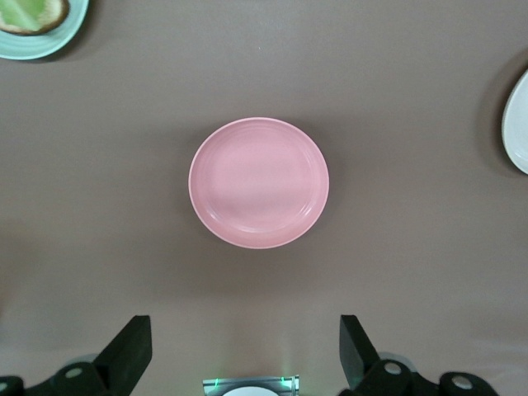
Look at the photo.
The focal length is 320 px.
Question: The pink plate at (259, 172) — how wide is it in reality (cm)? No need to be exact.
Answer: 20

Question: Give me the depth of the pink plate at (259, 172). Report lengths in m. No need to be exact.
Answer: 0.47

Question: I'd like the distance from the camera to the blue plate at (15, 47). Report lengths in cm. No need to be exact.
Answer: 38

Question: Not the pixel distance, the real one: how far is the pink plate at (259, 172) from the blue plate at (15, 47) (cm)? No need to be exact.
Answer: 34

